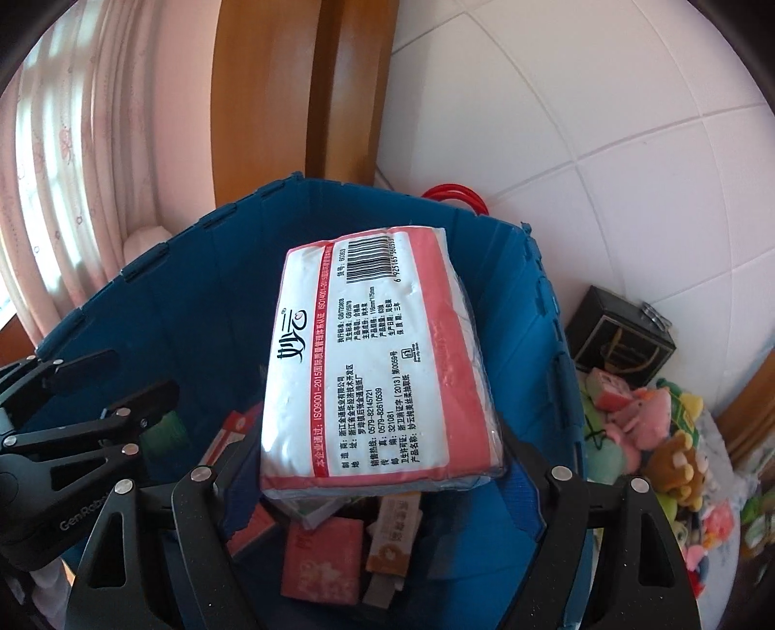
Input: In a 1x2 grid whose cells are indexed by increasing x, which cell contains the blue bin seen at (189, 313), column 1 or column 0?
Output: column 0
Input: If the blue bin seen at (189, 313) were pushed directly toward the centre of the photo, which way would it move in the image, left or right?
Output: right
